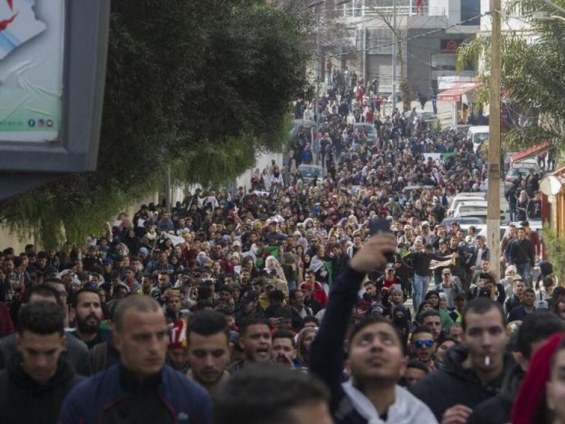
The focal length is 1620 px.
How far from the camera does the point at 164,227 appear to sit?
3627cm

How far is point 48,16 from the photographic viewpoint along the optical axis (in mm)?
12179

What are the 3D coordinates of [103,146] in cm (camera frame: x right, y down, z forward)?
(-220, -80, 1991)

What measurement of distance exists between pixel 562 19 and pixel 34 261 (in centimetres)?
2306

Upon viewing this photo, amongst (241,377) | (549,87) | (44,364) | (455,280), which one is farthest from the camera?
(549,87)

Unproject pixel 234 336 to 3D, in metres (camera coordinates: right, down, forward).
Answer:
(-0.33, 0.86, 11.14)

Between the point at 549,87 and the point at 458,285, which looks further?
the point at 549,87

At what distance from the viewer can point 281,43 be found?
28.5 meters

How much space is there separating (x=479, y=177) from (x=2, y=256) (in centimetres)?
3975

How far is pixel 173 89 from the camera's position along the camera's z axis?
20.5 meters

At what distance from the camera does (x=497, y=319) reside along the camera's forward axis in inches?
275

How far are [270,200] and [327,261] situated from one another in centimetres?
2024

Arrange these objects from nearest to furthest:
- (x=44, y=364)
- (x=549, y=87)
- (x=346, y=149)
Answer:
(x=44, y=364), (x=549, y=87), (x=346, y=149)

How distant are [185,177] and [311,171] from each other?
2303 cm

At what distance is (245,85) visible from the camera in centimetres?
2787

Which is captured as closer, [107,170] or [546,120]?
[107,170]

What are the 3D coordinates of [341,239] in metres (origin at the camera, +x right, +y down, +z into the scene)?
(1.20, 0.56, 33.15)

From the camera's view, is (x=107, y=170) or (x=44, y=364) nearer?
(x=44, y=364)

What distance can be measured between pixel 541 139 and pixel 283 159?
2609 centimetres

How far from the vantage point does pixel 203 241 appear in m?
34.9

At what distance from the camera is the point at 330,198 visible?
47771mm

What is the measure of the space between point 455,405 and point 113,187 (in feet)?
55.9

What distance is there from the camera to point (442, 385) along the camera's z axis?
6.83 metres
